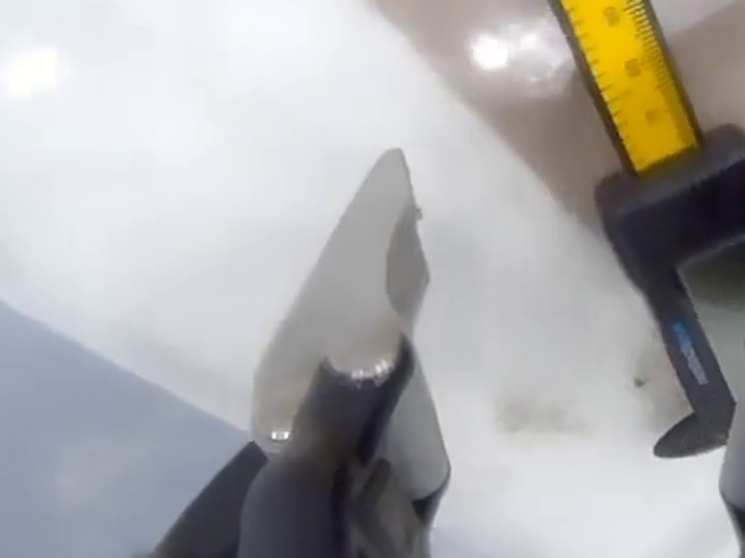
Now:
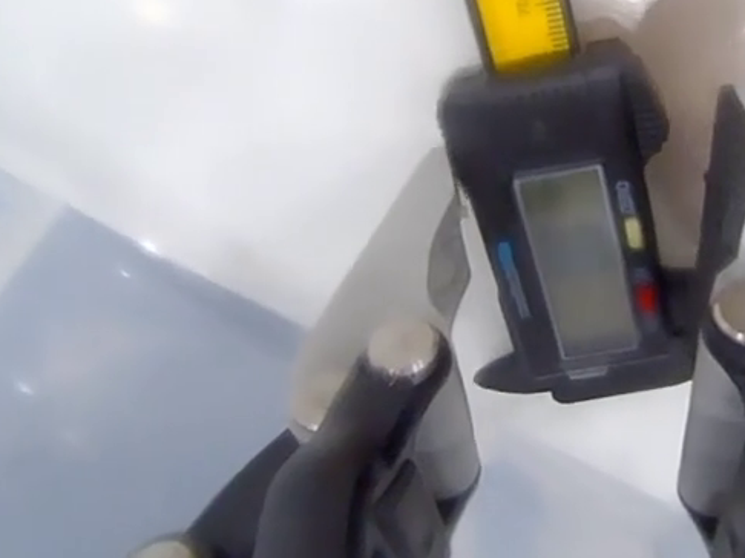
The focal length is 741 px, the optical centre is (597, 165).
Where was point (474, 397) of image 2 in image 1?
hidden
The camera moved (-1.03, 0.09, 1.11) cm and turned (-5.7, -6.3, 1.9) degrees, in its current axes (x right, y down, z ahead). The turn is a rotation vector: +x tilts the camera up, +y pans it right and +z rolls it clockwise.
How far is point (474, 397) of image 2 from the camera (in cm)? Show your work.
In image 1: hidden, so can't triangulate
Depth ≈ 16.3 cm
